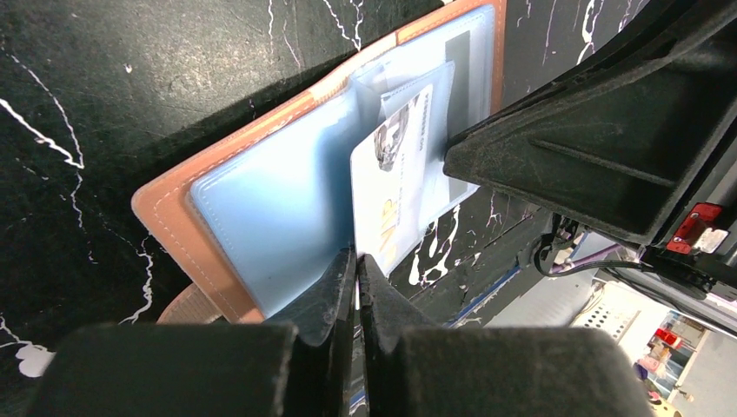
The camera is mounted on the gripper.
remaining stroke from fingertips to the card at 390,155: 1.0 inches
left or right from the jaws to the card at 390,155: right
